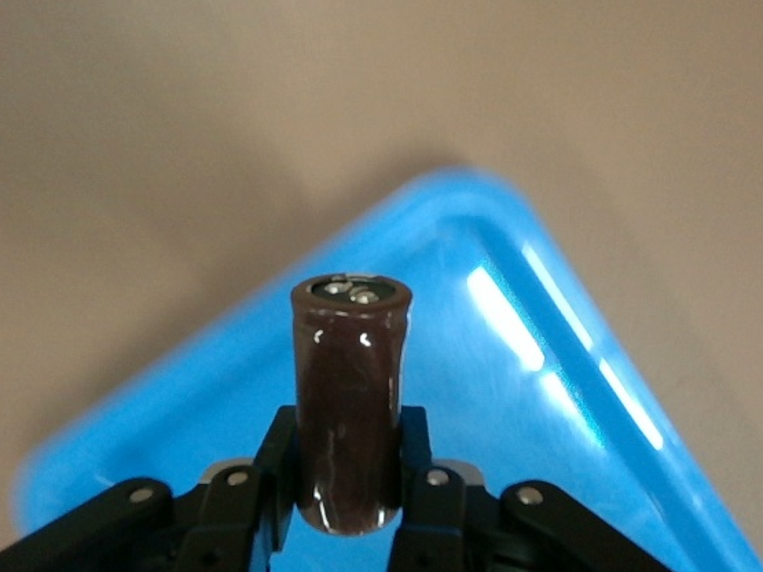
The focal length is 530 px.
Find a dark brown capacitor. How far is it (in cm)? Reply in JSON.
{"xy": [348, 392], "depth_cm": 12.8}
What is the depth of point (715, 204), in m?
0.255
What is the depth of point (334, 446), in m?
0.130
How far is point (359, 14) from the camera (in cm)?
23.5
